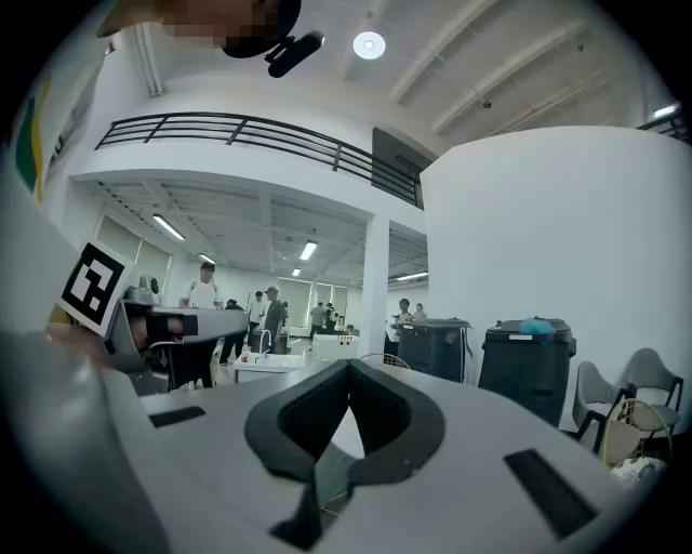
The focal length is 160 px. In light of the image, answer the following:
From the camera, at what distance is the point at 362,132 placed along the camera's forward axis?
2649 millimetres

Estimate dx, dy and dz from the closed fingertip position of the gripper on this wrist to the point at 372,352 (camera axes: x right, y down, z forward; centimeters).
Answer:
(28.3, 77.0, 162.6)

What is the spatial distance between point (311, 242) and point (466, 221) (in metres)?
2.501

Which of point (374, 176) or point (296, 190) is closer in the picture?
point (296, 190)

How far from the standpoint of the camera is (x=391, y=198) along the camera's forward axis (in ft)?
7.328

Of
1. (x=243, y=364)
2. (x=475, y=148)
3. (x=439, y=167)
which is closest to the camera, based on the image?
(x=243, y=364)

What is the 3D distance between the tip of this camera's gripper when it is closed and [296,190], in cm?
198.6

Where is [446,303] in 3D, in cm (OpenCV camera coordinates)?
(130.9, 33.0, 198.1)

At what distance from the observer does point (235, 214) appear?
2597mm

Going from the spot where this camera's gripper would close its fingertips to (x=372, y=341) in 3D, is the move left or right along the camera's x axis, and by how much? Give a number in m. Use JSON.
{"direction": "right", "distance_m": 0.282}

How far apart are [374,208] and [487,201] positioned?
1.452 metres

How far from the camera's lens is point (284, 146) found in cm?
185.7

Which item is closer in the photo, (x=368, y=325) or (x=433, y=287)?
(x=368, y=325)

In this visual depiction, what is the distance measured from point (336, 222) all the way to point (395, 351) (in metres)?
2.253

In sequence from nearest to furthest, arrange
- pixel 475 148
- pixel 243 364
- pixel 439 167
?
pixel 243 364 → pixel 475 148 → pixel 439 167

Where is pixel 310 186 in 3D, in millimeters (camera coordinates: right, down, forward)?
(-432, -1076, 1735)

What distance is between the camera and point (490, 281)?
58.19 inches

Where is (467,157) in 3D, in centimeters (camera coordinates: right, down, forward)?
(175.8, -178.5, 174.8)

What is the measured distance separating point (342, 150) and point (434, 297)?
2630 millimetres

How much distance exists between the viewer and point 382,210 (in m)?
2.111

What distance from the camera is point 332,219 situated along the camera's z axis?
2.691 meters

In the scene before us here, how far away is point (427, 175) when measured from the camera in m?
2.504

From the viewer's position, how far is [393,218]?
217.0 centimetres

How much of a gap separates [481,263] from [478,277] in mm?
169

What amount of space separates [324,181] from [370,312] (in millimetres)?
1666

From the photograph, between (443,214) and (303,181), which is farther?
(443,214)

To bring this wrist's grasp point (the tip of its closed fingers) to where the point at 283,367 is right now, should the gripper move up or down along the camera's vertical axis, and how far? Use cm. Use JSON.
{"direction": "down", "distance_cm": 80.8}
